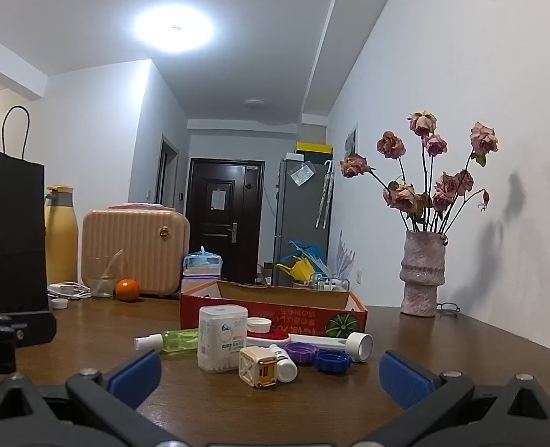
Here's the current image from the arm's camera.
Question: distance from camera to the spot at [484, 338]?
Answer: Relative to the camera, the spot at [484, 338] sits at a depth of 62.4 centimeters.

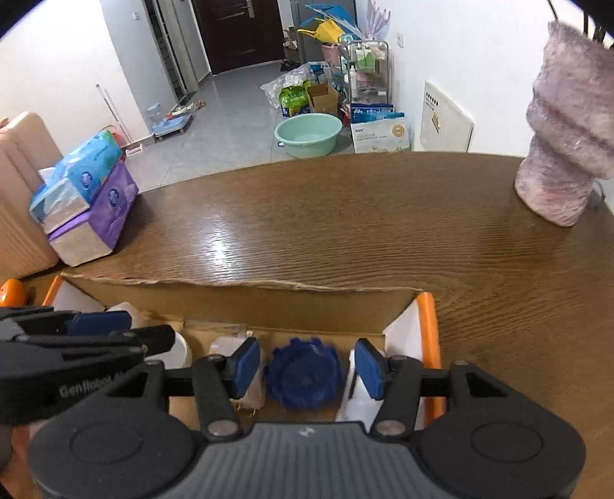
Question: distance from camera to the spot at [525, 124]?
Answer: Relative to the camera, the spot at [525, 124] sits at a depth of 45.6 centimeters.

